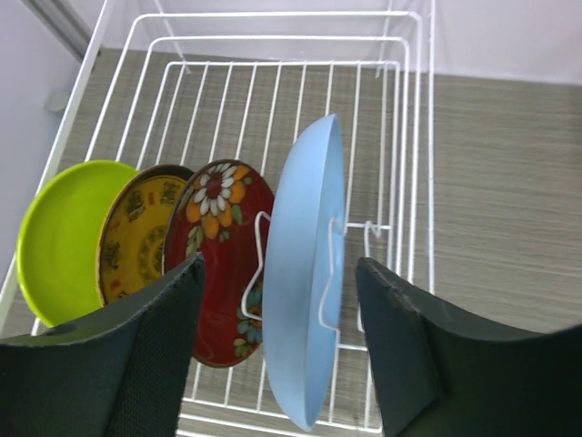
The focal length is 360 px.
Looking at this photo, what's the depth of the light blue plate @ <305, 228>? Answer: approximately 15.9 centimetres
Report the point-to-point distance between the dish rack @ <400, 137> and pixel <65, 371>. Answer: approximately 37.7 centimetres
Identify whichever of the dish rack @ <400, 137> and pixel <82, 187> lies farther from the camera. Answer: the dish rack @ <400, 137>
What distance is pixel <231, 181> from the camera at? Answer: approximately 28.4 centimetres
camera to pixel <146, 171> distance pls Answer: approximately 26.4 centimetres
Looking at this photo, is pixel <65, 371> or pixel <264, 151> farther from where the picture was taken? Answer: pixel <264, 151>
